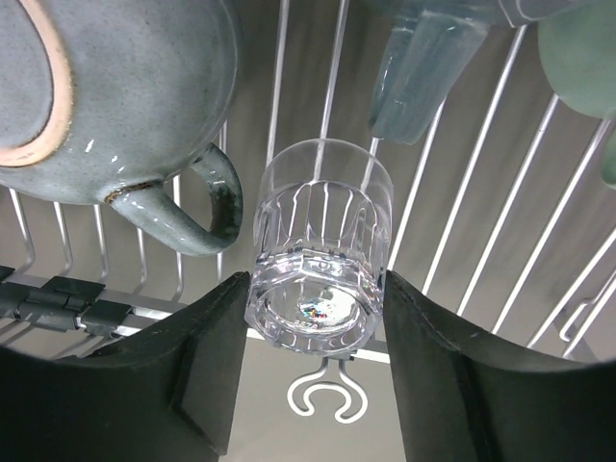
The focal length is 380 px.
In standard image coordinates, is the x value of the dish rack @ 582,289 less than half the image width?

No

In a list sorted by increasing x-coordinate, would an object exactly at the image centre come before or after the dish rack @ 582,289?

Before

